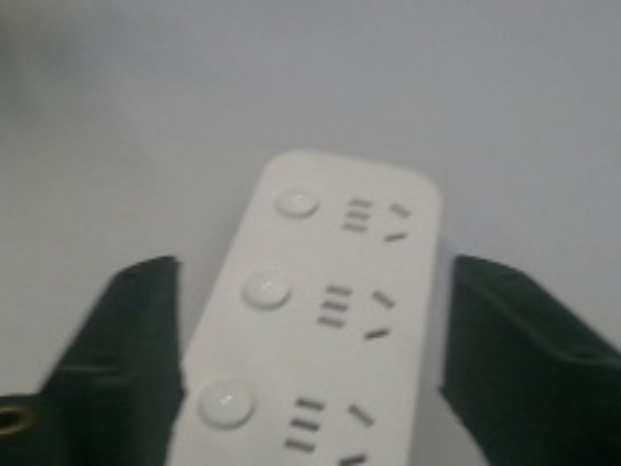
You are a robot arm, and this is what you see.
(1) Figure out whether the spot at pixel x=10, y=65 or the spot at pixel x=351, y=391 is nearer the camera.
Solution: The spot at pixel x=351, y=391
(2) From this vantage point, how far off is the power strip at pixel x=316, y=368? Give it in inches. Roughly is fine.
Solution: Approximately 7 inches
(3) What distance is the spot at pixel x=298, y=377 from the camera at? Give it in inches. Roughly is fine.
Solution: Approximately 7 inches
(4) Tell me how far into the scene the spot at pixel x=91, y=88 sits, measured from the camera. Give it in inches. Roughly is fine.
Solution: Approximately 13 inches
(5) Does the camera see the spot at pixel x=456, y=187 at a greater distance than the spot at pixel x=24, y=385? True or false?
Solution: True
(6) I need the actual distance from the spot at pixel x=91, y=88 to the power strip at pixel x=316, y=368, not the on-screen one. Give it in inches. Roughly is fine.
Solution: Approximately 9 inches
